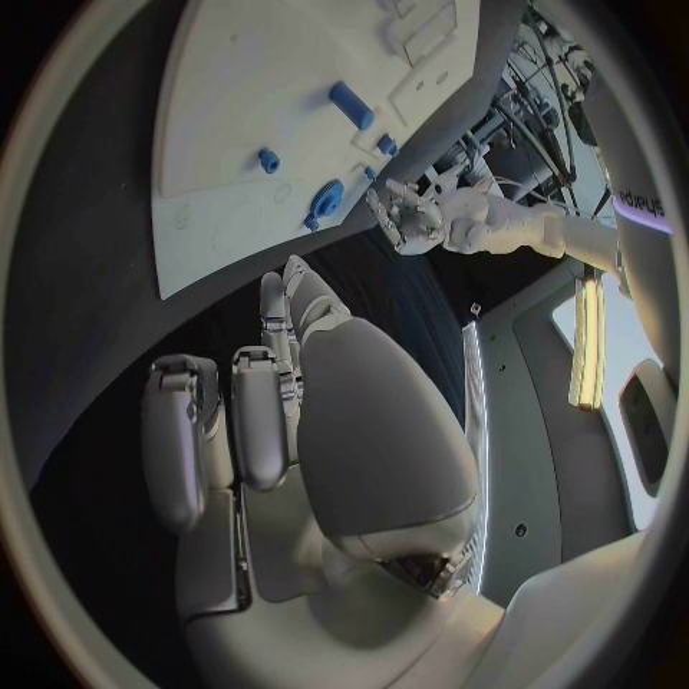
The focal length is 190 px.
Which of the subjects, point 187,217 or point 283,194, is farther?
point 283,194

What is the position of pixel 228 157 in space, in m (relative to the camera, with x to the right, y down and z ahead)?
(-0.084, -0.113, 0.107)

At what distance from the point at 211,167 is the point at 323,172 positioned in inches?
6.19

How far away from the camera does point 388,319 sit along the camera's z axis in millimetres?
1081

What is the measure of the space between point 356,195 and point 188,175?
0.332 m

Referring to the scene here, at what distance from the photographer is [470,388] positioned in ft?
6.729

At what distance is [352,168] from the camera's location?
25.4 cm

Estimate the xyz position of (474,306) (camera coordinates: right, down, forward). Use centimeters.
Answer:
(212.7, -46.9, 258.8)

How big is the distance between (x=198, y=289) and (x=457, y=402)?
2.082 metres

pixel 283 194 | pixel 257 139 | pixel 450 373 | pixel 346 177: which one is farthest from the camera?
pixel 450 373

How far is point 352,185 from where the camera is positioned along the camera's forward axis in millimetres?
304

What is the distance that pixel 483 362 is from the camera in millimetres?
2149

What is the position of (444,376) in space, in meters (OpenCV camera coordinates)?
(0.939, 0.238, 1.572)

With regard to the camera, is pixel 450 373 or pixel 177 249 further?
pixel 450 373

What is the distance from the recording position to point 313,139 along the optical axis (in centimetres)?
15.5

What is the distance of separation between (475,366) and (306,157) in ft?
9.074

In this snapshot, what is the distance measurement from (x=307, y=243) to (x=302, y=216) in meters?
0.142

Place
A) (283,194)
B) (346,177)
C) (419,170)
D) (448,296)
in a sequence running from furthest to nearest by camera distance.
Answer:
(448,296), (419,170), (346,177), (283,194)

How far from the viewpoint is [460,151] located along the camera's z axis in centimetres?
100.8

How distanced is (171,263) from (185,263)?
0.062 feet

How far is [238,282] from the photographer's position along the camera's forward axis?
0.301 m

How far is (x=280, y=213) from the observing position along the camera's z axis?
8.98 inches
